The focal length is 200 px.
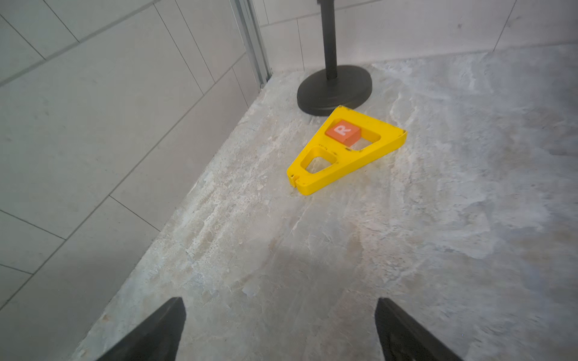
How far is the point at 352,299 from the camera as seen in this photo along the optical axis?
0.514ft

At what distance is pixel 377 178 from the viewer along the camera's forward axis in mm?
213

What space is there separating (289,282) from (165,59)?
0.320 m

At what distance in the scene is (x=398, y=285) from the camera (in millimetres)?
154

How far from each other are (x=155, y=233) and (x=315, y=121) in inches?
11.28

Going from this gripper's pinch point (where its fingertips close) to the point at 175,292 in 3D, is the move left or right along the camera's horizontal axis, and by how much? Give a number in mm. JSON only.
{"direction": "left", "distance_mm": 109}

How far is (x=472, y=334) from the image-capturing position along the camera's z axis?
128 mm

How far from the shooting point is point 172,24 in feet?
0.947

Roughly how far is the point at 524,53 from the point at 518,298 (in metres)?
0.312

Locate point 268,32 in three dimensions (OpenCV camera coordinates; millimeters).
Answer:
(-32, -290, 412)

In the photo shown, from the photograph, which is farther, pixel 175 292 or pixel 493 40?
pixel 493 40

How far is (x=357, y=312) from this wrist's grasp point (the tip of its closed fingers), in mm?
87

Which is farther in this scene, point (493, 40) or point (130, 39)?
point (493, 40)

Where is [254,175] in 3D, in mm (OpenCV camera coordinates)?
(-39, -11, 271)

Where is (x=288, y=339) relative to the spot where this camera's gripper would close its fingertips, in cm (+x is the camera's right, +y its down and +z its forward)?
(0.3, 6.0, 5.8)

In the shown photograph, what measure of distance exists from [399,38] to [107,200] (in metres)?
0.482

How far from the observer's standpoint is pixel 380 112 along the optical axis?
274 mm

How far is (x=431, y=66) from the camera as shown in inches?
11.85

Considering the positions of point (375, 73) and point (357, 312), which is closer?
point (357, 312)

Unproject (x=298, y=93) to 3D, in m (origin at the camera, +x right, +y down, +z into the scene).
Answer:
(0.024, -0.142, 0.339)

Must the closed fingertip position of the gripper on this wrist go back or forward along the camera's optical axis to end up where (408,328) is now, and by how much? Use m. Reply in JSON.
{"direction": "back", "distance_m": 0.025}

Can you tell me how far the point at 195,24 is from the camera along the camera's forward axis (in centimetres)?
31.9

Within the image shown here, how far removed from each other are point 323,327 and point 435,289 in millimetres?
85

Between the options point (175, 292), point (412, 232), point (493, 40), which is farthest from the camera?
point (493, 40)

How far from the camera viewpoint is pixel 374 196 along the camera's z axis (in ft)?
0.665

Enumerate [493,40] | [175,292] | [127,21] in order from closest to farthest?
1. [175,292]
2. [127,21]
3. [493,40]

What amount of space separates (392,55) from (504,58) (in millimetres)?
144
